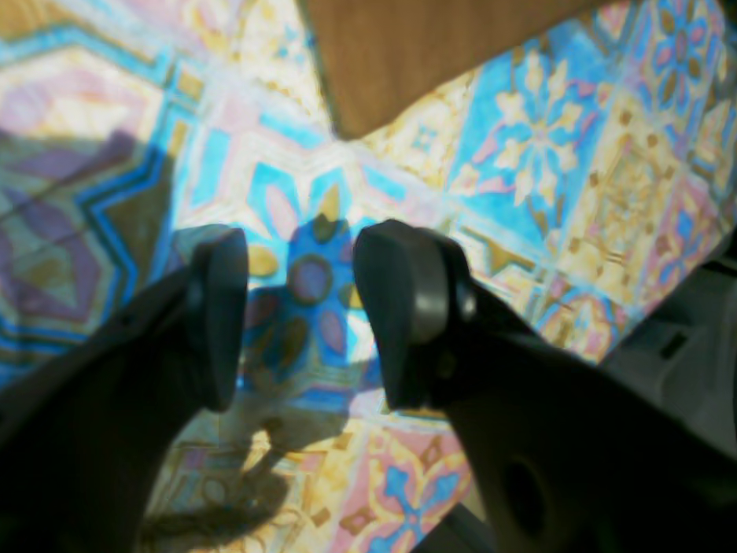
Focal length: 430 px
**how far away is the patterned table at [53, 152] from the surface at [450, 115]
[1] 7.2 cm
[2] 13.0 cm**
2

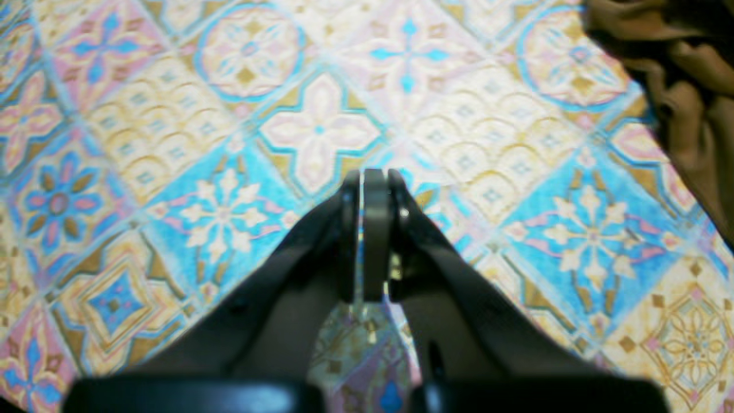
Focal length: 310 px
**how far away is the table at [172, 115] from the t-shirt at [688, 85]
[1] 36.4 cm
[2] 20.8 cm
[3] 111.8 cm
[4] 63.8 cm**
1

